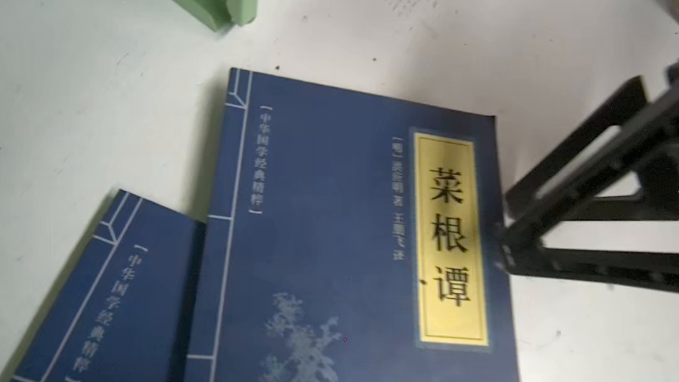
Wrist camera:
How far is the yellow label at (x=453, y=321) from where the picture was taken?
Somewhere near 175 millimetres.

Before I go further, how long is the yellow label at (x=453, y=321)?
93 millimetres end to end.

